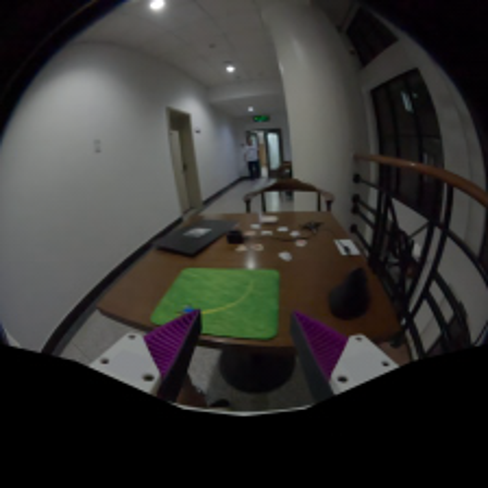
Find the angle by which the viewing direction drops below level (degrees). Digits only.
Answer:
26
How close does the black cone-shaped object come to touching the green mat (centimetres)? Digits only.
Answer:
10
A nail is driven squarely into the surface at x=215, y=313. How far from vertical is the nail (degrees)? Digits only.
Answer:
0
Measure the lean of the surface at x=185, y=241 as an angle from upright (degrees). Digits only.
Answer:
89
